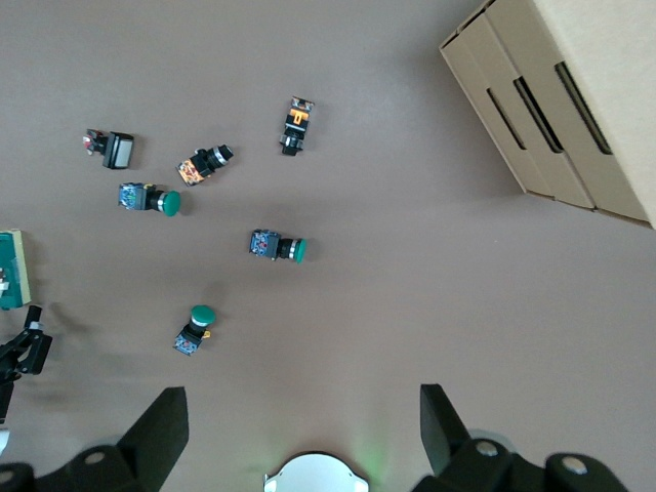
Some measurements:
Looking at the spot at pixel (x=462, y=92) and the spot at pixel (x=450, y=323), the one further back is the spot at pixel (x=450, y=323).
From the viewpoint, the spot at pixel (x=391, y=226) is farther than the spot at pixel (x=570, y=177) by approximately 17.7 centimeters.
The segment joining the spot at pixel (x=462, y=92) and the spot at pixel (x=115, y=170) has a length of 51.0 centimeters.
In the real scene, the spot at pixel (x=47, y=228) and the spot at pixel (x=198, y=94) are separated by 31.6 centimeters, point to point.
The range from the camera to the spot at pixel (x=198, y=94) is 55.0 centimeters.
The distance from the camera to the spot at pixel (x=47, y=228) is 60.6 centimeters.
